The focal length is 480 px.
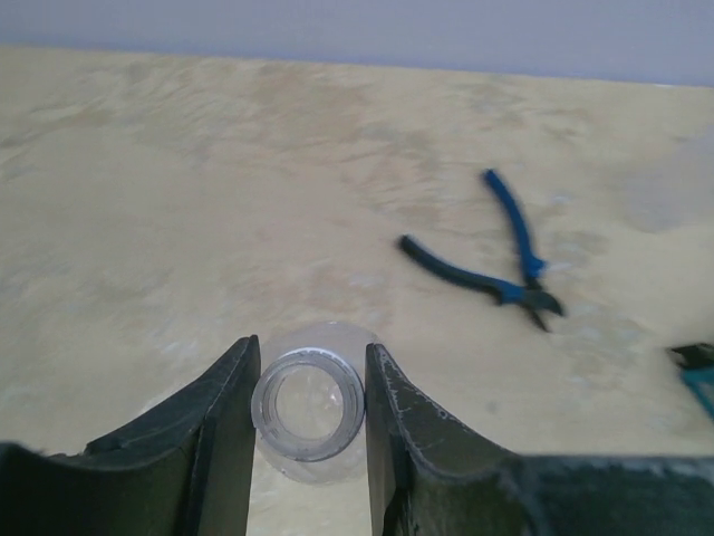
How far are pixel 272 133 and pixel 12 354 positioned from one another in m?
0.28

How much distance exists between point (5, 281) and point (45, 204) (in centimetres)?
7.2

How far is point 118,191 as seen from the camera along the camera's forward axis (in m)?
0.41

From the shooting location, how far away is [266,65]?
0.47 metres

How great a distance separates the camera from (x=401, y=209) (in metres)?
0.44

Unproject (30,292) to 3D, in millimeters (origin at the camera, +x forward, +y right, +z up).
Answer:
(379, -266, -19)

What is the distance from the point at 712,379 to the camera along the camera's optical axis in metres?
0.39

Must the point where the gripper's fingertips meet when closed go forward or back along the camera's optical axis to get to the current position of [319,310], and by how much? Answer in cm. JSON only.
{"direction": "forward", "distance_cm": 25.5}

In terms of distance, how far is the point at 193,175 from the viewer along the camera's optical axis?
42.7cm

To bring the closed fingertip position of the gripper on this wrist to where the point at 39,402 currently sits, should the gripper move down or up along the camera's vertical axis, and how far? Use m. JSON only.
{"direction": "down", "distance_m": 0.077}

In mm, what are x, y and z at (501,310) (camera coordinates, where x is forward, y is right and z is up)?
(422, 125, -37)

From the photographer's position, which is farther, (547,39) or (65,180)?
(547,39)

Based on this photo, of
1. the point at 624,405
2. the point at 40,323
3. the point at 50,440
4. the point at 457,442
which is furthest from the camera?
the point at 624,405

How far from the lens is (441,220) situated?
44.2 centimetres

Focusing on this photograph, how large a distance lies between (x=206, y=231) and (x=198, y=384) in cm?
32.9

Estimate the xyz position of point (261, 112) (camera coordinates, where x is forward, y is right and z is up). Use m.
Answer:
(0.456, -0.091, 0.148)

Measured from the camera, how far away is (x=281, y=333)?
1.291ft

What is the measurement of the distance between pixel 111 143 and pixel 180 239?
0.12 metres

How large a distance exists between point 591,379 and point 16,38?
615mm

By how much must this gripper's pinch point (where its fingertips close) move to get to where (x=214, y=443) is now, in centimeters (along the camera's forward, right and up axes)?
(-6.1, -1.3, -0.7)

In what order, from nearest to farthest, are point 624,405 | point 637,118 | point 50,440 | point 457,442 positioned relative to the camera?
point 457,442
point 50,440
point 624,405
point 637,118

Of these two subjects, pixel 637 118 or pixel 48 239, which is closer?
pixel 48 239

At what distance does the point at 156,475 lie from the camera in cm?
6.0

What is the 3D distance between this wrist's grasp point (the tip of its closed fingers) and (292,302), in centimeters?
25.8

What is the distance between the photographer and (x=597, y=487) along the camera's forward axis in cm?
3.3

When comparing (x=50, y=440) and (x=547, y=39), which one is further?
(x=547, y=39)

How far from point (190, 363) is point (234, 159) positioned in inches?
7.35
